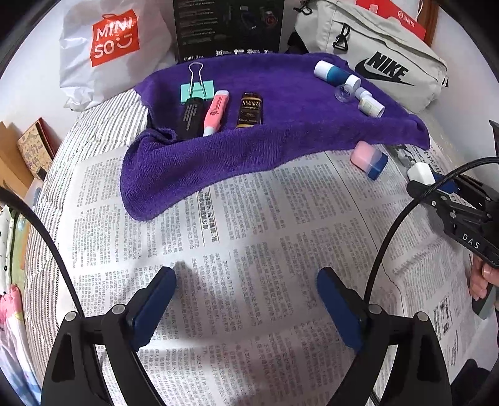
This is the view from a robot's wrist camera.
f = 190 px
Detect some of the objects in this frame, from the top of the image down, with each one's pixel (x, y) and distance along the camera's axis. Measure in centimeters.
white and blue bottle: [333, 75], 22.0 cm
teal binder clip: [202, 89], 18.9 cm
small white bottle: [368, 105], 18.5 cm
black and gold lighter: [250, 113], 16.8 cm
purple towel: [303, 115], 18.5 cm
pink highlighter: [213, 117], 16.2 cm
pink and blue eraser: [365, 156], 14.6 cm
newspaper: [246, 321], 9.9 cm

